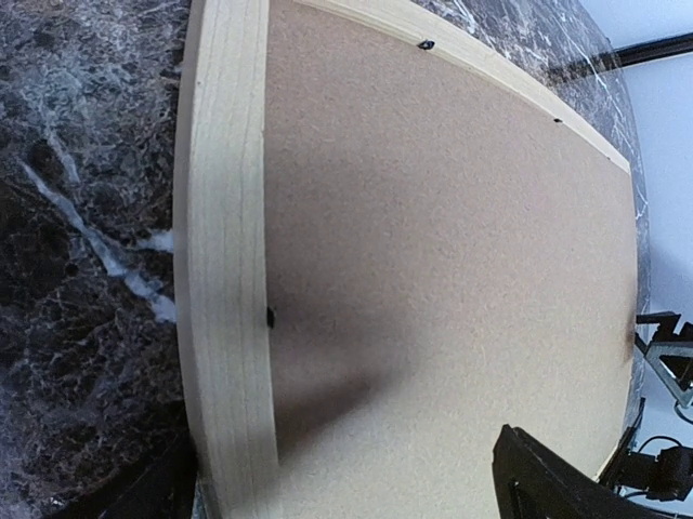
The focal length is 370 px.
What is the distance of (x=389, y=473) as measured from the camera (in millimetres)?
129

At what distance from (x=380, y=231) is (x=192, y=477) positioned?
0.099 meters

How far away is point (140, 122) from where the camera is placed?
0.090 metres

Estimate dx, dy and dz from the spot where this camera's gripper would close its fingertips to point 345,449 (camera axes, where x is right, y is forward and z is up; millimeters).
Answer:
(1, 25, -11)

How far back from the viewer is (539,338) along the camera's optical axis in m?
0.197

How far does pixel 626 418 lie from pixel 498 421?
510mm

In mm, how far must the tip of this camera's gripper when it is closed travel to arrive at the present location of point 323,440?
22

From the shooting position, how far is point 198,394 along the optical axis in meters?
0.089

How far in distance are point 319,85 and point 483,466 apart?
0.636ft

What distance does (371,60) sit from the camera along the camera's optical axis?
0.128m

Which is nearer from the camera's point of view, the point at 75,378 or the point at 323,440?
the point at 75,378

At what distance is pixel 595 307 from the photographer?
26.5 cm

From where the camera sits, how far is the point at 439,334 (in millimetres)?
144

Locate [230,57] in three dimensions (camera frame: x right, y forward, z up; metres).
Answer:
(-0.032, 0.096, 0.060)

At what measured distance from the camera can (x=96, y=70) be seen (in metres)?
0.082

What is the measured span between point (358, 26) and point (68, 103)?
0.350 feet

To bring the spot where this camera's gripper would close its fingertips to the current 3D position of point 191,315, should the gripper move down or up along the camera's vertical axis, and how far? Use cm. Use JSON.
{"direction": "up", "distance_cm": 4.0}

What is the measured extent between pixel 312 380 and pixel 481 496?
141 mm

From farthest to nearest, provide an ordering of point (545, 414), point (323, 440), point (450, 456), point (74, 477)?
1. point (545, 414)
2. point (450, 456)
3. point (323, 440)
4. point (74, 477)

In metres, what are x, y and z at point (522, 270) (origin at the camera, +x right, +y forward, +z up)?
(0.099, 0.182, -0.005)

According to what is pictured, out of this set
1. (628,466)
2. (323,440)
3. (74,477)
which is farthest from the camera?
(628,466)

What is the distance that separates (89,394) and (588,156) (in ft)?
1.197

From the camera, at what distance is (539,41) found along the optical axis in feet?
0.817

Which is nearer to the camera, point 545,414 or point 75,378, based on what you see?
point 75,378

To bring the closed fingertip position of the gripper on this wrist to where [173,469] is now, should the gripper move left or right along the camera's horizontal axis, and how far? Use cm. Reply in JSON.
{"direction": "left", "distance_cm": 4.4}

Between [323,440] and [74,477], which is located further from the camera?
[323,440]

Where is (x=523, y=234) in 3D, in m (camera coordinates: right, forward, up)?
(0.101, 0.185, 0.015)
